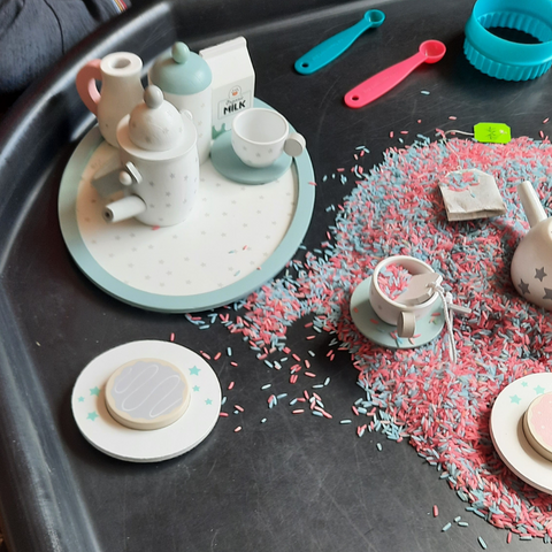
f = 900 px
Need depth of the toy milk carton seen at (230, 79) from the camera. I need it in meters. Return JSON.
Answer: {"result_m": 0.809}
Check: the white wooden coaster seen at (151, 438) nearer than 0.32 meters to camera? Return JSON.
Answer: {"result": false}
